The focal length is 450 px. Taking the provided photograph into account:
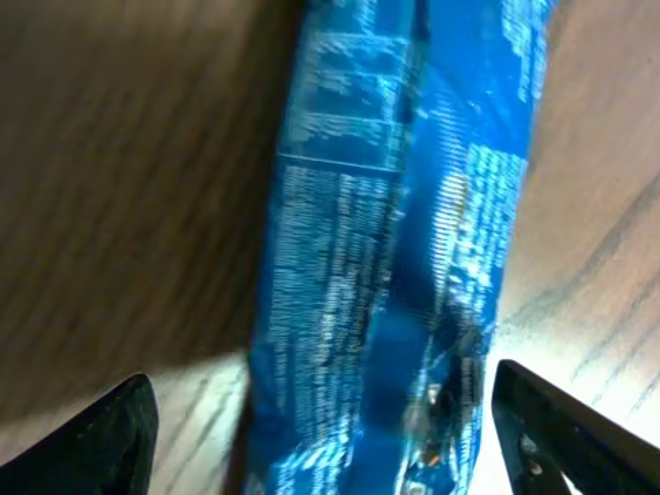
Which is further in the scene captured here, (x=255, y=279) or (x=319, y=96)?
(x=255, y=279)

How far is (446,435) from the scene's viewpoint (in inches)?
3.88

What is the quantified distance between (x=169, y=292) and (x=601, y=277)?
0.407 feet

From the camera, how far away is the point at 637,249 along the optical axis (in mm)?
138

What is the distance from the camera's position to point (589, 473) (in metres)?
0.07

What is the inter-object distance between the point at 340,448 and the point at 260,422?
0.064 ft

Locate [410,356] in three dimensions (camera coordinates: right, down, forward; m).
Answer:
(0.017, 0.023, 0.094)

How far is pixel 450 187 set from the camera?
0.292 ft

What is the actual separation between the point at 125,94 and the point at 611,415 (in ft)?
0.56

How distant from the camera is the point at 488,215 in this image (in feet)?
0.31

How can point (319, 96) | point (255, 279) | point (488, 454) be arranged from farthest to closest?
1. point (488, 454)
2. point (255, 279)
3. point (319, 96)

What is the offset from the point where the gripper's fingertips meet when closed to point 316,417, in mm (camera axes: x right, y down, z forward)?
(1, 2, 2)

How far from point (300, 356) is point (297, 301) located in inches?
0.48

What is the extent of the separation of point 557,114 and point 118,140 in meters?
0.11

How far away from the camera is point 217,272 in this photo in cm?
10.6

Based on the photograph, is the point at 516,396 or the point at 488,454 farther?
the point at 488,454

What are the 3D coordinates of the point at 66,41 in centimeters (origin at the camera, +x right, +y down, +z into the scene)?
(-5.5, -4.3, 9.0)

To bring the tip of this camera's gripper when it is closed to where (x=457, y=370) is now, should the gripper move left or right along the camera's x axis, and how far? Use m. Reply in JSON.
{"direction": "right", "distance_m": 0.031}

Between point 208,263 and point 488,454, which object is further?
point 488,454

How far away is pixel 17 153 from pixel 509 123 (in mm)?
103

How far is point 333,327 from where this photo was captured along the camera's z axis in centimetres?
9.3

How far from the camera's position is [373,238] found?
0.09 meters

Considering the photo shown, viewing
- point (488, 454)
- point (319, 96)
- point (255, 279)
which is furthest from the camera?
point (488, 454)

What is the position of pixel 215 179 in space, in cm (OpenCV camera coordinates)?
(-2.7, -1.6, 10.2)

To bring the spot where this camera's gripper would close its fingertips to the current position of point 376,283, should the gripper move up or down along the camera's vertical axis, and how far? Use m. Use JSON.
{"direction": "up", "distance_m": 0.027}

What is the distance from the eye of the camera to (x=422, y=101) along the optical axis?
0.09m

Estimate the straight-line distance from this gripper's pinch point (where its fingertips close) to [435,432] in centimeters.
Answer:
2.7
